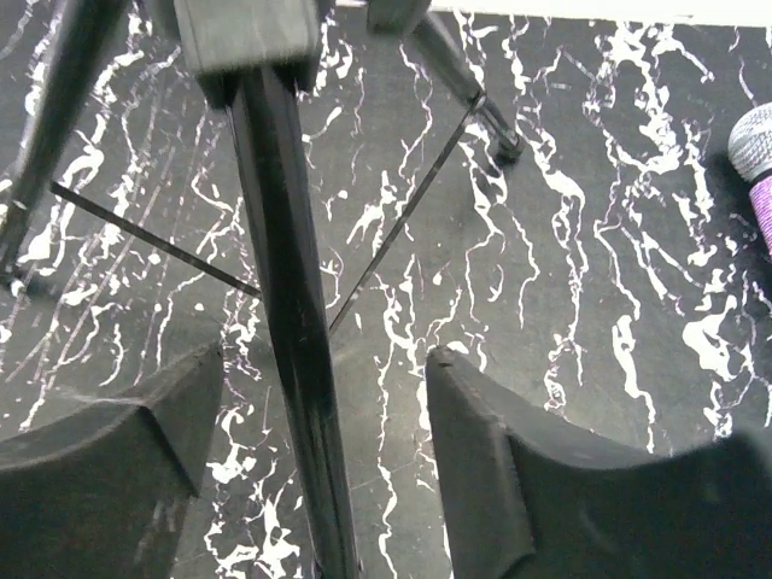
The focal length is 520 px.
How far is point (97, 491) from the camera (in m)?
0.074
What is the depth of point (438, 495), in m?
0.293
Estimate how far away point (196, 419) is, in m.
0.124
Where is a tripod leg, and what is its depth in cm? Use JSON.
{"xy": [263, 105], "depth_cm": 8.8}
